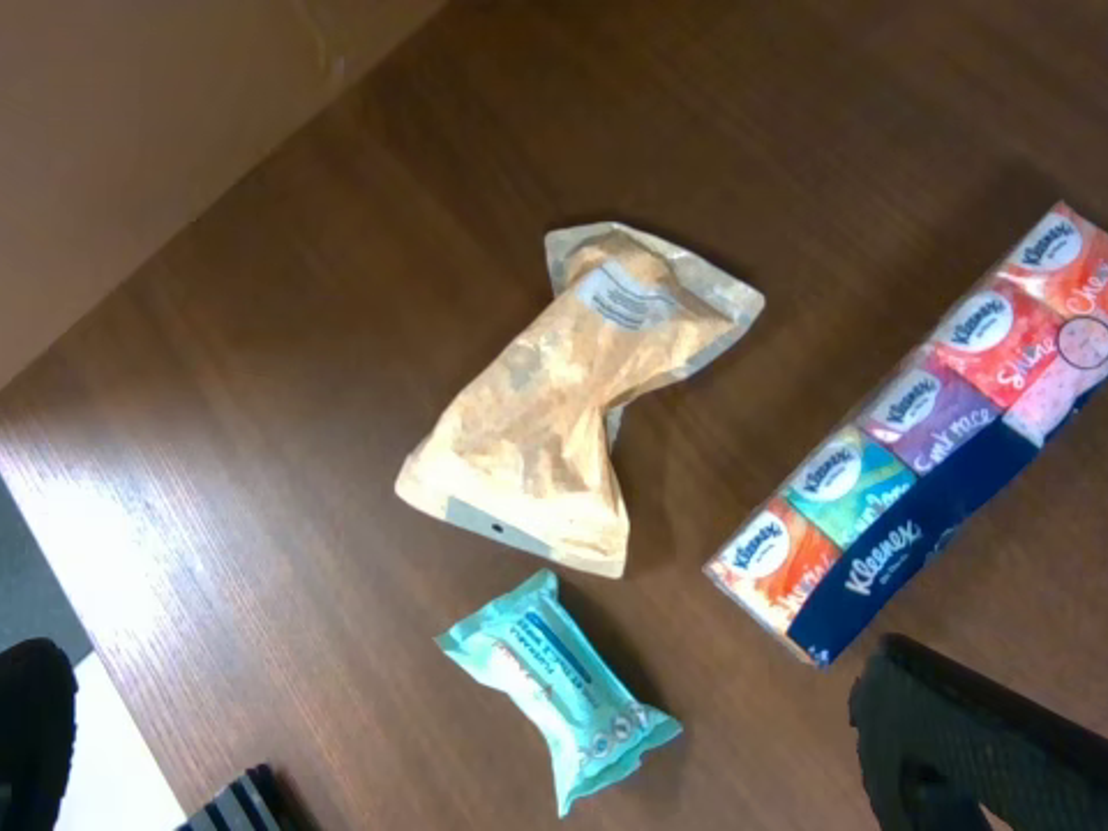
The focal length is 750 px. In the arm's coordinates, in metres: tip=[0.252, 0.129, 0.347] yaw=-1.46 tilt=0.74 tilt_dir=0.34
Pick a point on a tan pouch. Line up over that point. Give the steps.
Tan pouch: pixel (504, 474)
Going straight down, the gripper lands at: (615, 633)
Gap right in the image ≈ -0.061 m
Gap up in the image ≈ 0.090 m
Image right, in the arm's axes = (cos(yaw), sin(yaw)) = (cos(-1.46), sin(-1.46)) = (0.111, -0.994)
Image up, in the arm's axes = (-sin(yaw), cos(yaw)) = (0.994, 0.111)
Move = gap right × image right + gap up × image up = -0.061 × (0.111, -0.994) + 0.090 × (0.994, 0.111) = (0.083, 0.071) m
New position = tip + move = (0.252, 0.129) + (0.083, 0.071) = (0.335, 0.200) m
Distance to move = √(0.083² + 0.071²) = 0.109 m
Lined up before the move (within 0.02 m)? 0.109 ≥ 0.02, so no
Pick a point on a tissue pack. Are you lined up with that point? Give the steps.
Tissue pack: pixel (961, 416)
Going straight down, the gripper lands at: (615, 633)
Gap right in the image ≈ 0.179 m
Gap up in the image ≈ 0.108 m
Image right, in the arm's axes = (cos(yaw), sin(yaw)) = (cos(-1.46), sin(-1.46)) = (0.111, -0.994)
Image up, in the arm's axes = (-sin(yaw), cos(yaw)) = (0.994, 0.111)
Move = gap right × image right + gap up × image up = 0.179 × (0.111, -0.994) + 0.108 × (0.994, 0.111) = (0.127, -0.166) m
New position = tip + move = (0.252, 0.129) + (0.127, -0.166) = (0.379, -0.037) m
Distance to move = √(0.127² + (-0.166)²) = 0.209 m
Lined up (within 0.02 m)? 0.209 ≥ 0.02, so no
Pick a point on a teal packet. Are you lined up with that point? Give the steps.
Teal packet: pixel (515, 645)
Going straight down, the gripper lands at: (615, 633)
Gap right in the image ≈ -0.052 m
Gap up in the image ≈ -0.006 m
Image right, in the arm's axes = (cos(yaw), sin(yaw)) = (cos(-1.46), sin(-1.46)) = (0.111, -0.994)
Image up, in the arm's axes = (-sin(yaw), cos(yaw)) = (0.994, 0.111)
Move = gap right × image right + gap up × image up = -0.052 × (0.111, -0.994) + (-0.006) × (0.994, 0.111) = (-0.012, 0.051) m
New position = tip + move = (0.252, 0.129) + (-0.012, 0.051) = (0.240, 0.180) m
Distance to move = √((-0.012)² + 0.051²) = 0.052 m
Lined up (within 0.02 m)? 0.052 ≥ 0.02, so no
